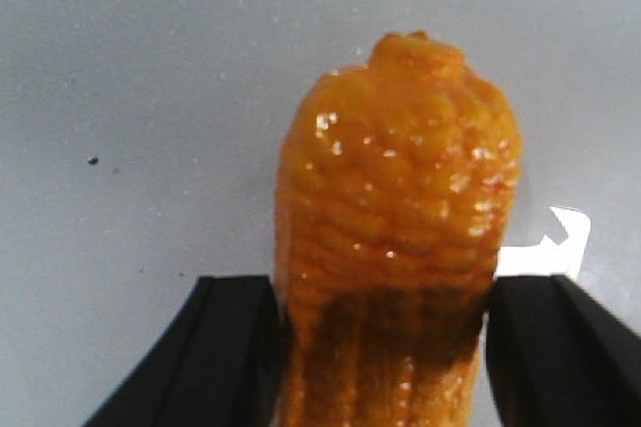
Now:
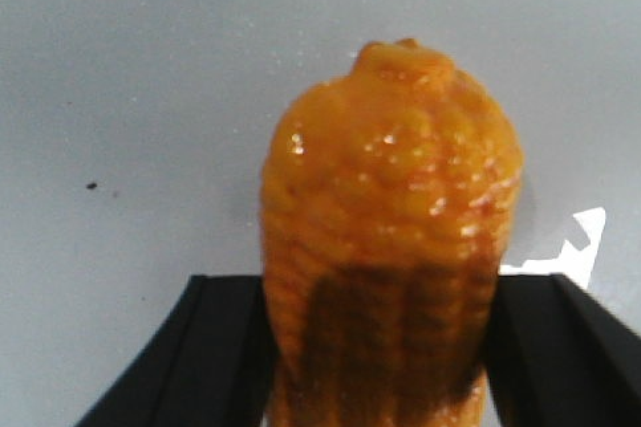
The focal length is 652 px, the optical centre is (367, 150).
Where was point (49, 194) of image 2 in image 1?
[54, 173]
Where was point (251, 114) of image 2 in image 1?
[252, 103]
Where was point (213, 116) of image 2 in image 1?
[215, 103]
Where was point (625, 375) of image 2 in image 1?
on the gripper
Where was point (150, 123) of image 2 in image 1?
[155, 109]
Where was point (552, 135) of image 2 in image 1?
[535, 133]
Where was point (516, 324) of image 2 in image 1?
on the gripper
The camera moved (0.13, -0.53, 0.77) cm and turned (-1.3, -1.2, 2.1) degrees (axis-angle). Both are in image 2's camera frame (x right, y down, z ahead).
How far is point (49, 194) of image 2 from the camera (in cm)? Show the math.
Same point in image 1: (54, 173)
Lens distortion: small
With the camera's turn undone = (54, 173) rotated by (1.3, 1.2, -2.1) degrees = (72, 169)
Disparity in y = 169 - 194 = -25 px
Pixels from centre = 169 - 150 = 19 px
Depth = (focal length × move down - pixels from centre × move ahead) / disparity = (652 × (-0.53) - 19 × 0.77) / (-25) = (-345.56 - 14.63) / (-25) = -360.19 / (-25) = 14.4 cm
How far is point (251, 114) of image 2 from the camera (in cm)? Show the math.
Same point in image 1: (252, 103)
Lens distortion: small
With the camera's turn undone = (252, 103) rotated by (1.3, 1.2, -2.1) degrees = (264, 92)
Disparity in y = 92 - 114 = -22 px
Pixels from centre = 92 - 150 = -58 px
Depth = (focal length × move down - pixels from centre × move ahead) / disparity = (652 × (-0.53) - (-58) × 0.77) / (-22) = (-345.56 - (-44.66)) / (-22) = -300.9 / (-22) = 13.7 cm
